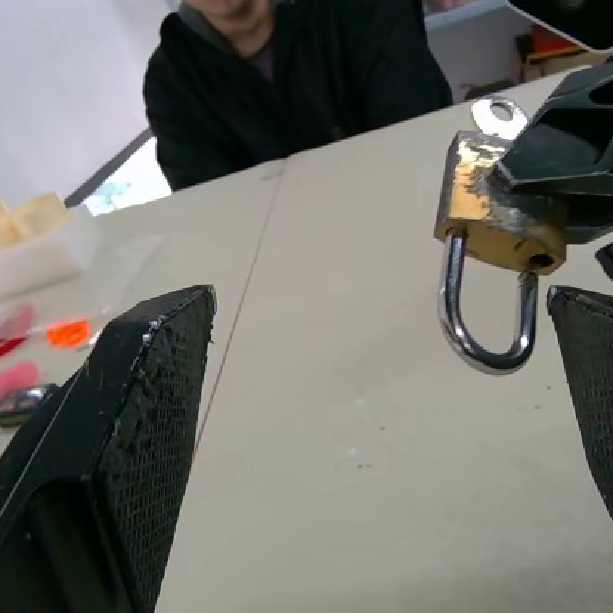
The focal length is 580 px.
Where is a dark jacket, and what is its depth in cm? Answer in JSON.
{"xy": [355, 65], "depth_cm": 84.8}
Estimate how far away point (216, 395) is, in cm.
36.1
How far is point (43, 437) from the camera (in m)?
0.061
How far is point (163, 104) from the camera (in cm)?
87.9
